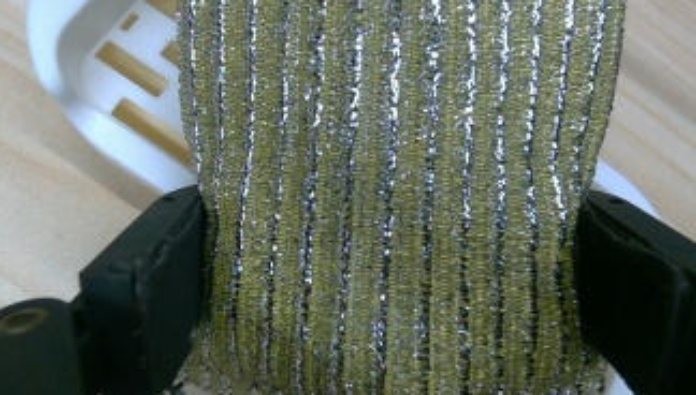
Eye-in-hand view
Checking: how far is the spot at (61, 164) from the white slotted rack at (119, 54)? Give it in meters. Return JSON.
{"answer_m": 0.031}
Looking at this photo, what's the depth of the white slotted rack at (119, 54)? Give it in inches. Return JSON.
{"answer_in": 4.2}
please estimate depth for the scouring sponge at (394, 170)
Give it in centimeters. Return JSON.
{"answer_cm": 7.3}
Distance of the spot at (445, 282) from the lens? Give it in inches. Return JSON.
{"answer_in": 3.0}
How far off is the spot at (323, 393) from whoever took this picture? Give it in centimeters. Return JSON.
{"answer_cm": 7.7}
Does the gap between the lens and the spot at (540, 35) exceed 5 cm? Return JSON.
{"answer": true}
